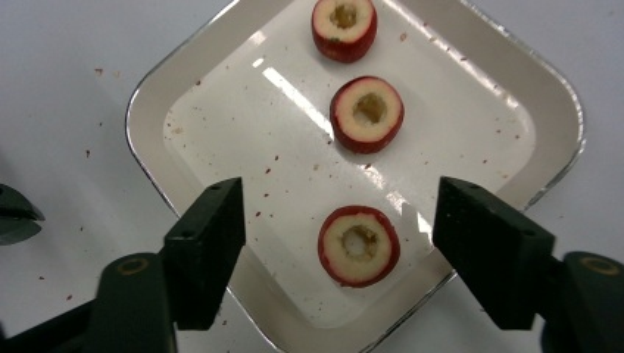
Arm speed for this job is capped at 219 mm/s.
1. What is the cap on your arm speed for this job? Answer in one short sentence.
My arm speed is capped at 219 mm/s.
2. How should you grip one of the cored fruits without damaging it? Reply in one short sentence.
Close the fingers gently around its sides, using only enough force to keep it from slipping.
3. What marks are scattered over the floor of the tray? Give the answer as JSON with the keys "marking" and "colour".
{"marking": "scattered small specks", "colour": "reddish-brown"}
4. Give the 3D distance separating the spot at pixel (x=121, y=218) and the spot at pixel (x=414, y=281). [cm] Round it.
around 14 cm
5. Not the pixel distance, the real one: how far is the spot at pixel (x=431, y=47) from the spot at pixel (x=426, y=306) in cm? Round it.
around 11 cm
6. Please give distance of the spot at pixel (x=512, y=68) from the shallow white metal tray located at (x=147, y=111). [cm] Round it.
around 16 cm
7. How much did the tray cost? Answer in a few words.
Can't tell from the photo.
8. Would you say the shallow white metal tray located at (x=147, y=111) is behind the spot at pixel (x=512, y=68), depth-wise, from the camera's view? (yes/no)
yes
